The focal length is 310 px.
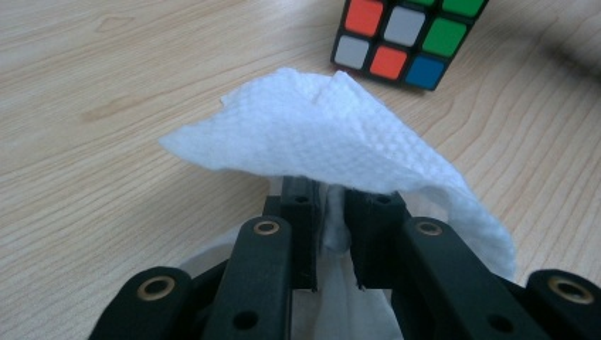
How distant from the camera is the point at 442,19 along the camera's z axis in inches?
5.10

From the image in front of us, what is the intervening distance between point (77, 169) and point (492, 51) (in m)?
0.234

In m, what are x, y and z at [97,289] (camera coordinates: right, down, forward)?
(-0.063, 0.037, 0.095)

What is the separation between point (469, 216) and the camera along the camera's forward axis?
7.8cm

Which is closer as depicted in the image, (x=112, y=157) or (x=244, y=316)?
(x=244, y=316)

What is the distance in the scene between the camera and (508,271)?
0.085m

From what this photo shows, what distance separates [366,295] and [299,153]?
0.045 metres

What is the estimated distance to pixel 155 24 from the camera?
169mm

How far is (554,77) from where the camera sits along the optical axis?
0.614 ft

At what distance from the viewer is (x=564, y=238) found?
0.125m

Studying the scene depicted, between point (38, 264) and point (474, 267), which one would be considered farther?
point (38, 264)

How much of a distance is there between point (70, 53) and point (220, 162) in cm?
12.7

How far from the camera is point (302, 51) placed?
0.171 metres

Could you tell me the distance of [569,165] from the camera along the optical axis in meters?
0.148

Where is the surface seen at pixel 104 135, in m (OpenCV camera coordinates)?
(-0.081, -0.015, 0.126)

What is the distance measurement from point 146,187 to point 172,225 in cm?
1.9

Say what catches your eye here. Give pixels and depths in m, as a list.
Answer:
- cube [403, 34]: 0.139 m
- wipe [319, 135]: 0.084 m
